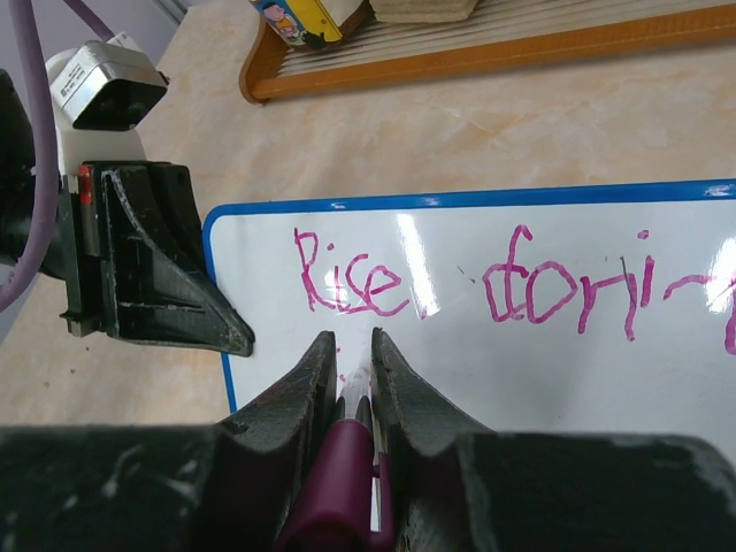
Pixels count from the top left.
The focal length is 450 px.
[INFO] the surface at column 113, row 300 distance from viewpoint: 25 cm
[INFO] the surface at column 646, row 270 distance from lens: 15 cm
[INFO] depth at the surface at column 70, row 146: 23 cm
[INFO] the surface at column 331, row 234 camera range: 21 cm
